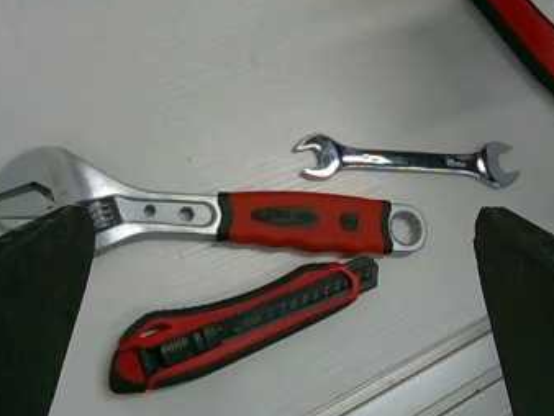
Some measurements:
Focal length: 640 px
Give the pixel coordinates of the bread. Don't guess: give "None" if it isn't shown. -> None
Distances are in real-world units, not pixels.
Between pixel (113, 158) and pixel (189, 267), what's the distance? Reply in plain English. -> Taking depth into account, pixel (113, 158) and pixel (189, 267) are 7.6 centimetres apart.
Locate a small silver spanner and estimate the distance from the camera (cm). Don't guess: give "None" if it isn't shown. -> (404, 156), 41.2 centimetres
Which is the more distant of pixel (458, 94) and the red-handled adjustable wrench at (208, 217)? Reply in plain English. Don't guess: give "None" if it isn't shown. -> Comparing the red-handled adjustable wrench at (208, 217) and pixel (458, 94), the more distant object is pixel (458, 94).
